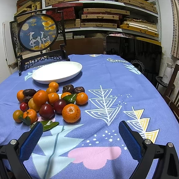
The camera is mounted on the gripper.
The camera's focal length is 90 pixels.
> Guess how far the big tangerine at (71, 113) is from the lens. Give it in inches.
8.3
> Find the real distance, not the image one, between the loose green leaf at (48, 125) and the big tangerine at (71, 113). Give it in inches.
2.7
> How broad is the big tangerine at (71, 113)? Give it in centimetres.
4.5
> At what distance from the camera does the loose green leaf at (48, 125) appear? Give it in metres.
0.217
